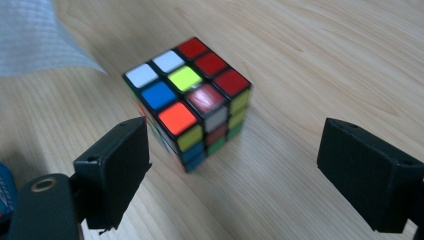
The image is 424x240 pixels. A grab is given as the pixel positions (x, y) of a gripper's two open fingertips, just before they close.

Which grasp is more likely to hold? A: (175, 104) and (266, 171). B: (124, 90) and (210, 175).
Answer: B

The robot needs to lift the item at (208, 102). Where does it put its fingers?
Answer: [[138, 148], [263, 108]]

